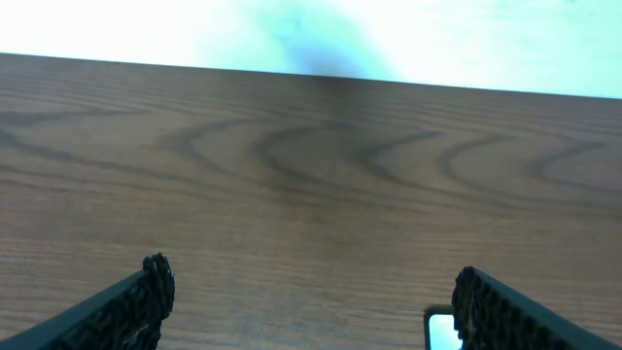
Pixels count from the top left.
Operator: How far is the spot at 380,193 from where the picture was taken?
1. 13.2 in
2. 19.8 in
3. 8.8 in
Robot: 1. 13.2 in
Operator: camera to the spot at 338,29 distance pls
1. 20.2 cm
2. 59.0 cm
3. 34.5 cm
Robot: 3. 34.5 cm
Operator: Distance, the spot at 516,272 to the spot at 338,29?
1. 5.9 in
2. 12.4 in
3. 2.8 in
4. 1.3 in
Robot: 2. 12.4 in
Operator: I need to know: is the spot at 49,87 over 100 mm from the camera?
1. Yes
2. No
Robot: 1. Yes
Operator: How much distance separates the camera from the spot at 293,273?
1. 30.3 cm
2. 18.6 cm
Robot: 1. 30.3 cm
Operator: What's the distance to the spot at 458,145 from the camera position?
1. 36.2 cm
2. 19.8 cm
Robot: 1. 36.2 cm
